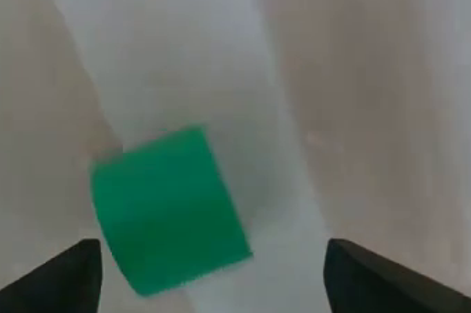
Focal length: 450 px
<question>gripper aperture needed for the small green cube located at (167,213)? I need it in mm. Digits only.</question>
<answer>29</answer>
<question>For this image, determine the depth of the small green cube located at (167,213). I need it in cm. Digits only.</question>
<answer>9.7</answer>
